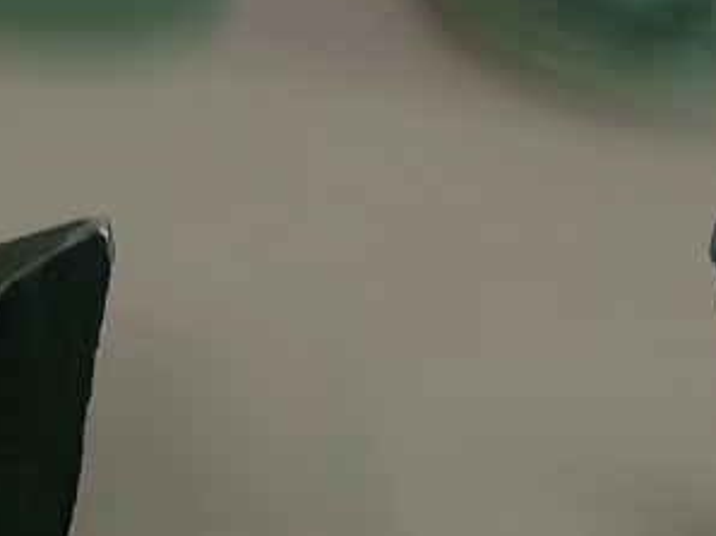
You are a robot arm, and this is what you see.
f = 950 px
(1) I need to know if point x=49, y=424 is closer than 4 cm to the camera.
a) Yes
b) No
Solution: b)
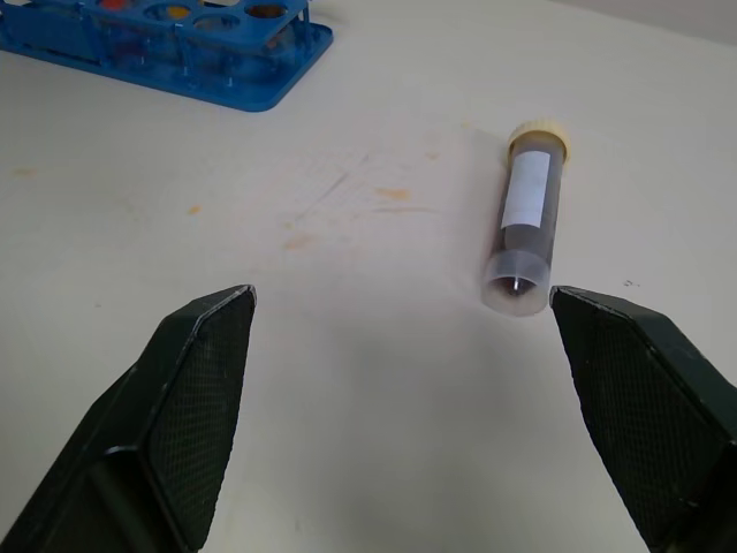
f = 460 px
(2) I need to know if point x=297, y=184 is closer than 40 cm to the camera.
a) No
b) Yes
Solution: b)
